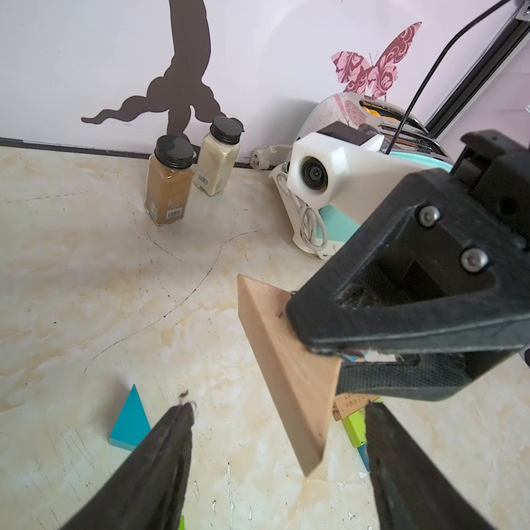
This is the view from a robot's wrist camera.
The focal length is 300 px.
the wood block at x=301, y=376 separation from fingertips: 24 mm
